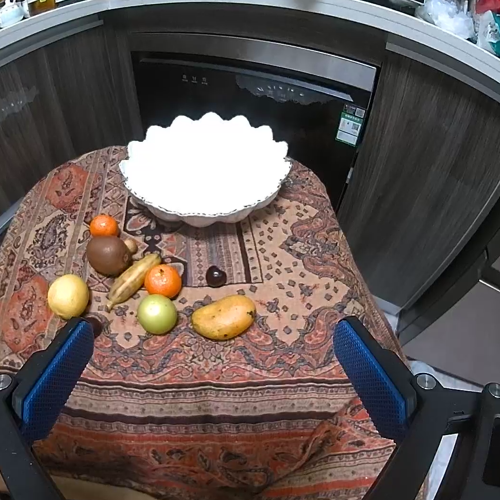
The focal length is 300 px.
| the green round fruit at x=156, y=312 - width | 48 mm |
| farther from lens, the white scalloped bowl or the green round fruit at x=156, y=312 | the white scalloped bowl |
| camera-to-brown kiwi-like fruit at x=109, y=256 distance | 380 mm |
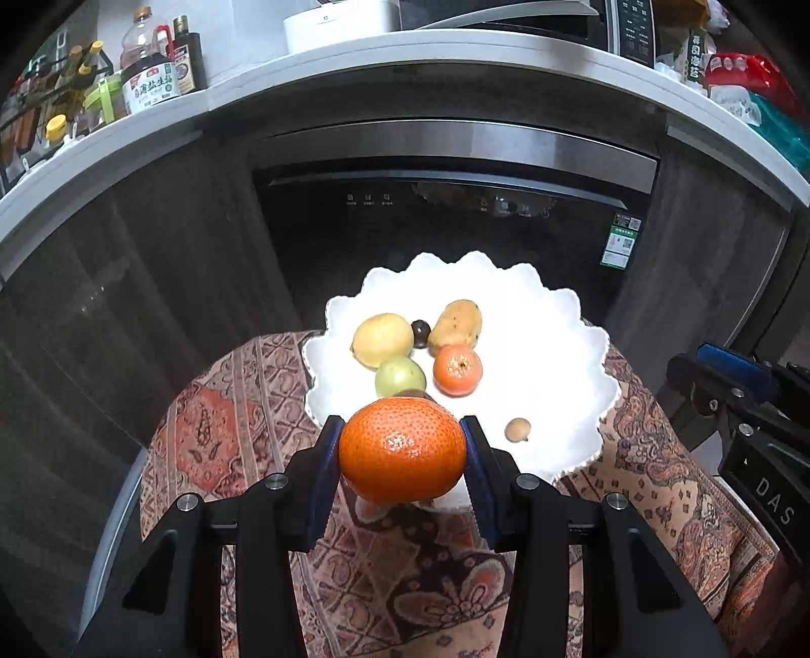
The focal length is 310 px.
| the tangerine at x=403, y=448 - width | 41 mm |
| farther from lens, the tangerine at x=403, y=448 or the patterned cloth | the patterned cloth |
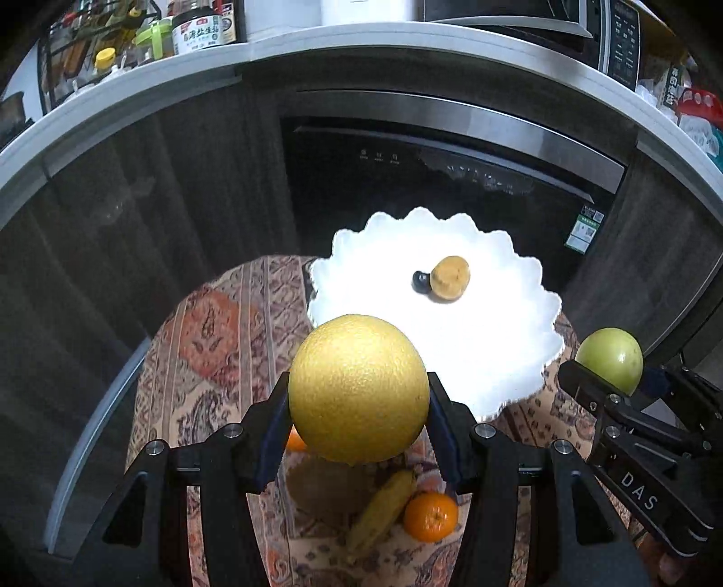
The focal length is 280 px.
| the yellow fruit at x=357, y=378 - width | 49 mm |
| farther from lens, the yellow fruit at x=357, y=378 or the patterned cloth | the patterned cloth |
